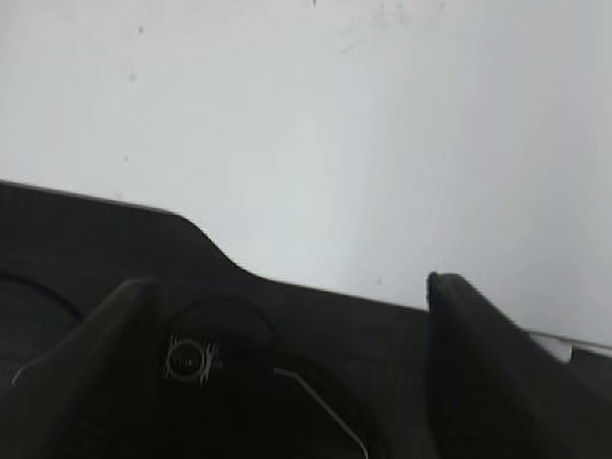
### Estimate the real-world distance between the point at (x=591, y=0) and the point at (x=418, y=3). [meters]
0.083

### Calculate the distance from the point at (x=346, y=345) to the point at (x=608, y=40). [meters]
0.822

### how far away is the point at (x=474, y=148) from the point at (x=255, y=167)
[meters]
0.108

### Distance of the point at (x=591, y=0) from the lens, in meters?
0.319

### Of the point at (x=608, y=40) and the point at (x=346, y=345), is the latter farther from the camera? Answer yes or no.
Yes

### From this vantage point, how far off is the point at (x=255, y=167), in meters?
0.333

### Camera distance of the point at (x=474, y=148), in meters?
0.318

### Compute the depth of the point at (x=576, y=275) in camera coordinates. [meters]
0.304

